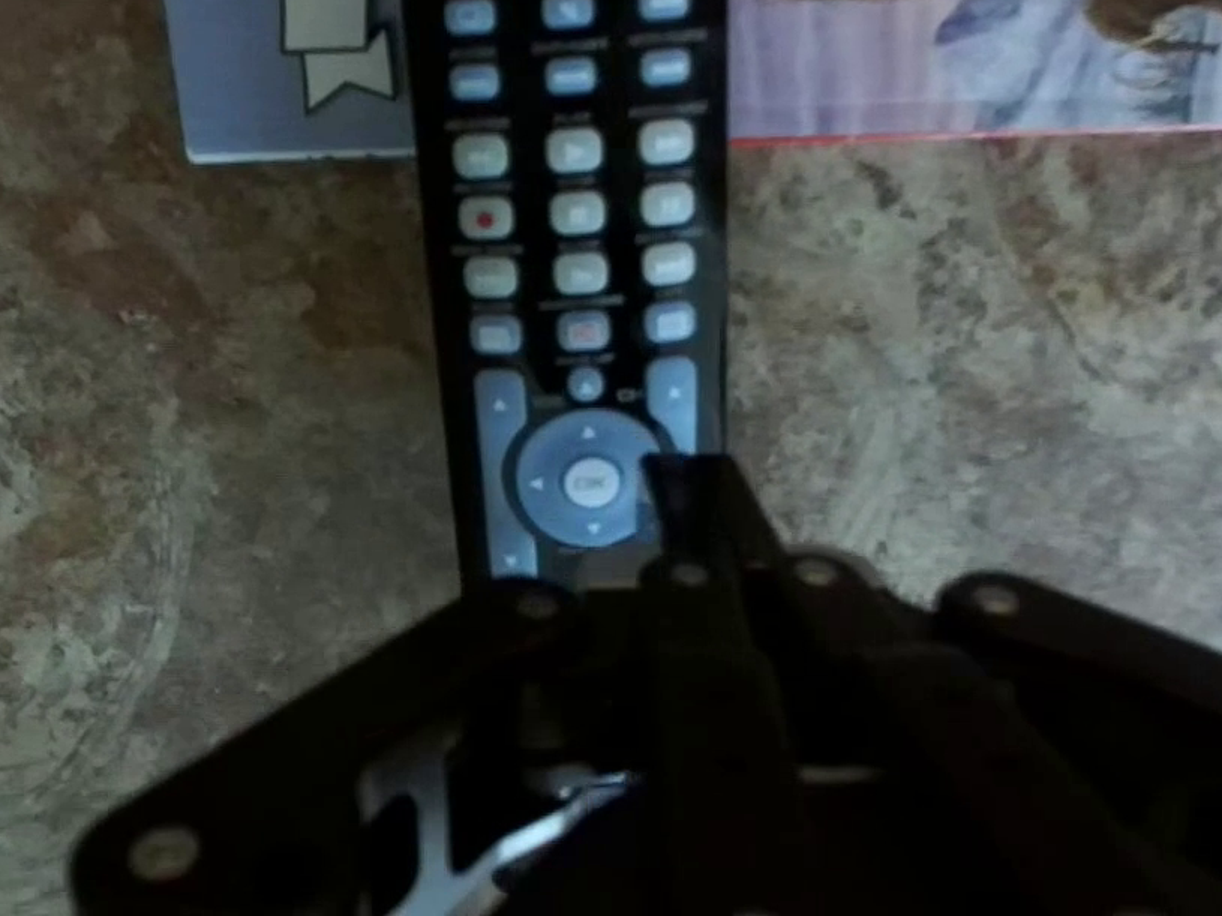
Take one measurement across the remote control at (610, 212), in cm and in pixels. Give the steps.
Physical size ~ 4.2 cm
Edges: (423, 212), (723, 212)
Apparent size = 723 - 423 = 300 px
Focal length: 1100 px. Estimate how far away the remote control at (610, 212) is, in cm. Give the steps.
Distance from the camera = focal length * physical size / apparent size = 1100 * 4.2 / 300 = 15.4 cm
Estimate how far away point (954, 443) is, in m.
0.211
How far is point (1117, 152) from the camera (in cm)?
19.2
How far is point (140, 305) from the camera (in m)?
0.203
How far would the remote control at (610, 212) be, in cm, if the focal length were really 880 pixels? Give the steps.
Distance from the camera = focal length * physical size / apparent size = 880 * 4.2 / 300 = 12.3 cm
